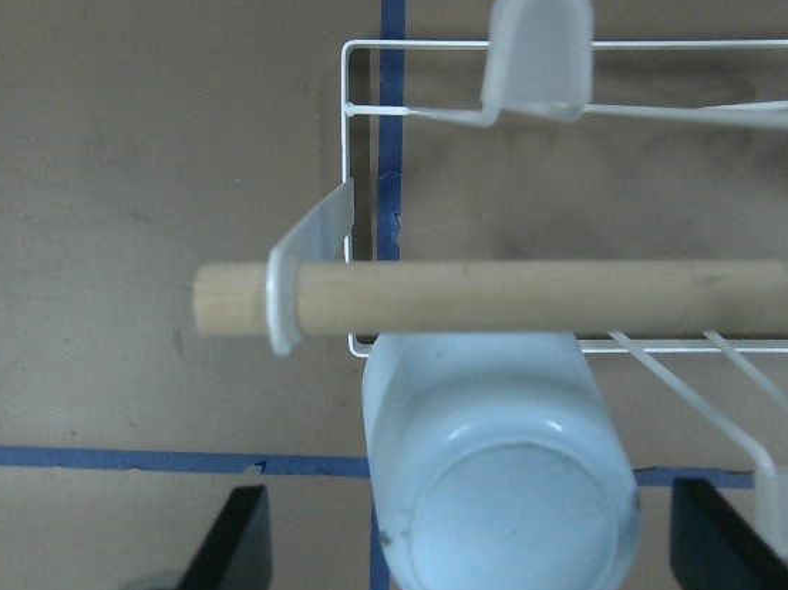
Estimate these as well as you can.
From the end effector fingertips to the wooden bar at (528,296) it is 7 centimetres.
